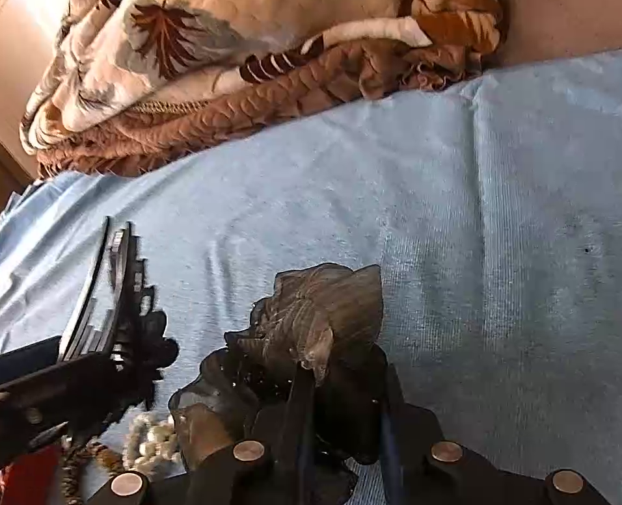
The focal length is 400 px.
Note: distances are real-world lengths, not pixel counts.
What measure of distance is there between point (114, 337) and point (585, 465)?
183 millimetres

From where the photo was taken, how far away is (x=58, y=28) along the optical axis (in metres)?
0.620

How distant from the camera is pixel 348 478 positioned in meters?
0.109

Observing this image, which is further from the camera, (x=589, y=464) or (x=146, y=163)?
(x=146, y=163)

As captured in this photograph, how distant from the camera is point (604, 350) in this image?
127 millimetres

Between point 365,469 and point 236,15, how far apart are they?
34.5 centimetres

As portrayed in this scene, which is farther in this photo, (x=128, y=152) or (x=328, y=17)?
(x=128, y=152)

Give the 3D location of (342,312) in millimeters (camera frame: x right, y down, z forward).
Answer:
(9, 18, 119)

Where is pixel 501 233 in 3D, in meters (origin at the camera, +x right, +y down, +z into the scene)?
(0.097, -0.010, 0.189)

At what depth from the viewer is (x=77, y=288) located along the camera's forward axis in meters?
0.357

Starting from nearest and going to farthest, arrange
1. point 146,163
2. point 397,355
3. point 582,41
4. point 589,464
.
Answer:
point 589,464 < point 397,355 < point 582,41 < point 146,163

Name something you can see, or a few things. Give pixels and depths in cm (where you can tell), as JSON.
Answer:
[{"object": "pearl strand", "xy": [149, 442]}, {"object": "grey gauzy scrunchie", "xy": [322, 322], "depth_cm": 11.5}]

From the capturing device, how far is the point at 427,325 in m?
0.176

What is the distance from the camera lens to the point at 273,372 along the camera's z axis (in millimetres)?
122

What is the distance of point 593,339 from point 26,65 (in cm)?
128.3

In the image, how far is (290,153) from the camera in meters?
0.336

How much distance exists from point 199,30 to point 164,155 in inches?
7.30

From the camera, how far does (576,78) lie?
0.245 meters
